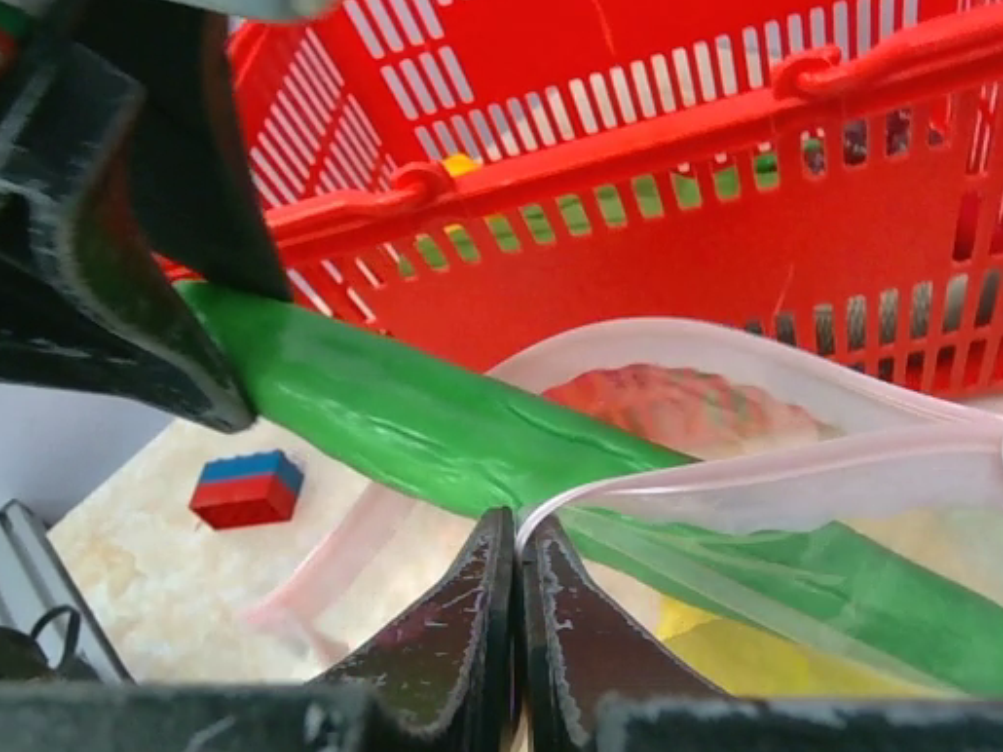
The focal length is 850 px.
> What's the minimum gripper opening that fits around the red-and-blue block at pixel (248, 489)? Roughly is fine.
approximately 0.05 meters
